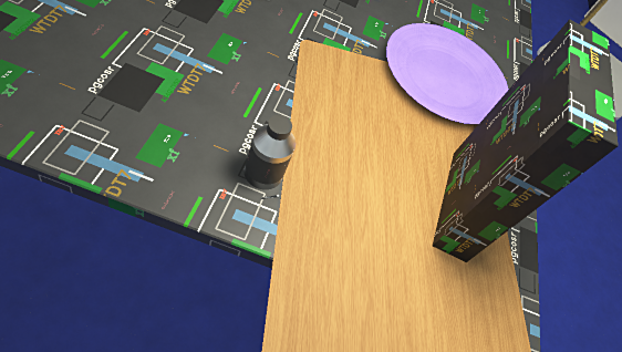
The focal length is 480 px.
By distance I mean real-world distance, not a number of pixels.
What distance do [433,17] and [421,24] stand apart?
9.1 cm

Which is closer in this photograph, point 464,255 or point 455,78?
point 464,255

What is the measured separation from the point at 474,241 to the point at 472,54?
0.469m

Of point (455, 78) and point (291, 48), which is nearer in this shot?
point (291, 48)

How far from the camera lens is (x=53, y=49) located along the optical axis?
0.699 m

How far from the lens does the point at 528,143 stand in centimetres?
51.2

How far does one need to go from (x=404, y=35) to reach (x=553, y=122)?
1.619 ft

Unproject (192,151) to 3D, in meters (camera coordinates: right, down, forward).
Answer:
(-0.161, -0.035, 0.668)

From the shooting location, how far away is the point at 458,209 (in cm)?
64.1

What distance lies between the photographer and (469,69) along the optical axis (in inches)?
36.66

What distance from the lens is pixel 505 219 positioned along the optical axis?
584mm

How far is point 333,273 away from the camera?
0.623 metres

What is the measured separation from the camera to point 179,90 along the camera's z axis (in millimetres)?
718

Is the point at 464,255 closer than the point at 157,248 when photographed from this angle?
Yes

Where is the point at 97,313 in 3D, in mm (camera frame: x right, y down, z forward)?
(-591, 383, 1413)

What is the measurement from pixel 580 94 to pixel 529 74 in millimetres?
143

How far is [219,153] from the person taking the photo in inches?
26.66
